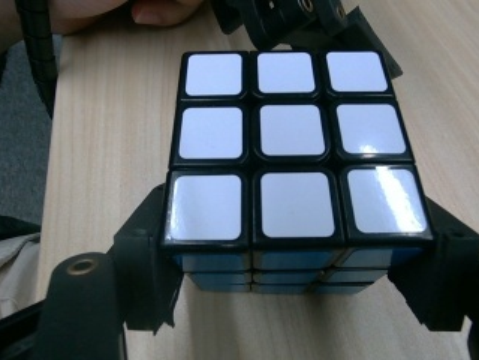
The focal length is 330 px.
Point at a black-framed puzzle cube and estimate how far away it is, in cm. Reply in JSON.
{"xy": [297, 213], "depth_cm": 6.1}
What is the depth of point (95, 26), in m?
0.177
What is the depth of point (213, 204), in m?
0.062
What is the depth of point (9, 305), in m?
0.155
